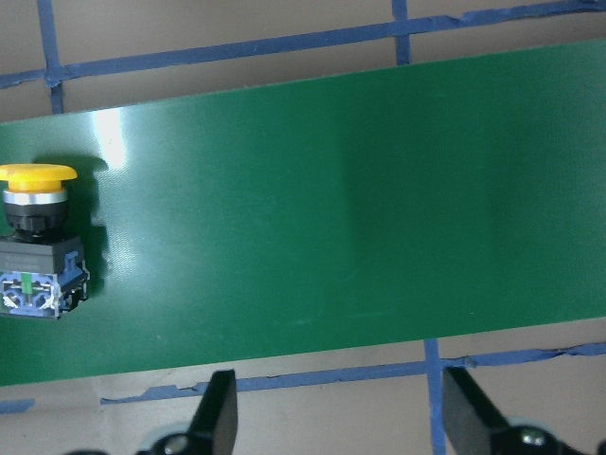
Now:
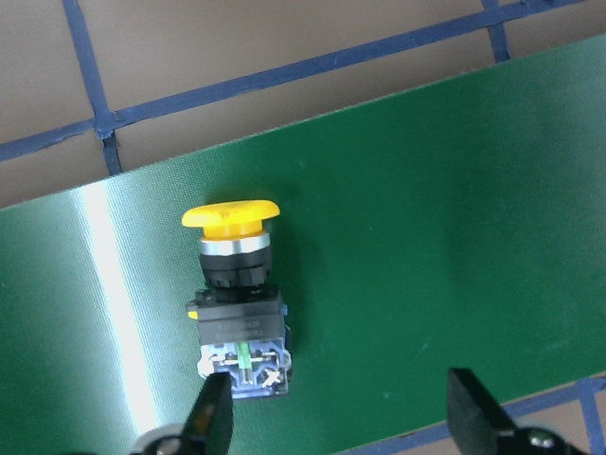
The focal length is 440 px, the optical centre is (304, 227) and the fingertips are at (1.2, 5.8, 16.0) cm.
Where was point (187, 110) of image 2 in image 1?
[124, 73]
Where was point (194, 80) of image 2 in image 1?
[133, 48]
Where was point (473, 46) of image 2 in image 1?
[380, 53]
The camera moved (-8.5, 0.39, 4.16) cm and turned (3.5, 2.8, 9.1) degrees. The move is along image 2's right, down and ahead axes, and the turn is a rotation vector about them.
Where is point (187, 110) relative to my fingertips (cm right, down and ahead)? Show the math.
Same point in image 1: (124, 73)
Lens distortion: small
Without the rotation = (124, 73) rotated by (-3.5, -2.8, -9.1) degrees = (82, 131)
Shift in x = 82 - 187 = -105 px
Pixels from centre = 82 - 304 = -222 px
Depth = (focal length * move right - pixels from centre * move ahead) / shift = (440 * (-8.5) - (-222) * 4.16) / (-105) = (-3740 - (-923.52)) / (-105) = -2816.48 / (-105) = 26.8 cm
Right of the camera = (x - centre x) * depth / focal length = (187 - 304) * 26.8 / 440 = -7.1 cm
Down from the camera = (y - centre y) * depth / focal length = (110 - 227) * 26.8 / 440 = -7.1 cm
Offset = (right, down, depth) - fingertips = (-7.1, -7.1, 26.8) - (1.2, 5.8, 16.0) = (-8.3, -12.9, 10.8) cm
Between the fingers? no
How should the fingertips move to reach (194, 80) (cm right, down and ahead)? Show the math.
Same point in image 1: (133, 48)
Lens distortion: small
Without the rotation = (133, 48) rotated by (-3.5, -2.8, -9.1) degrees = (87, 106)
Shift in x = 87 - 194 = -107 px
Pixels from centre = 87 - 304 = -217 px
Depth = (focal length * move right - pixels from centre * move ahead) / shift = (440 * (-8.5) - (-217) * 4.16) / (-107) = (-3740 - (-902.72)) / (-107) = -2837.28 / (-107) = 26.5 cm
Right of the camera = (x - centre x) * depth / focal length = (194 - 304) * 26.5 / 440 = -6.6 cm
Down from the camera = (y - centre y) * depth / focal length = (80 - 227) * 26.5 / 440 = -8.9 cm
Offset = (right, down, depth) - fingertips = (-6.6, -8.9, 26.5) - (1.2, 5.8, 16.0) = (-7.8, -14.7, 10.5) cm
Between the fingers? no
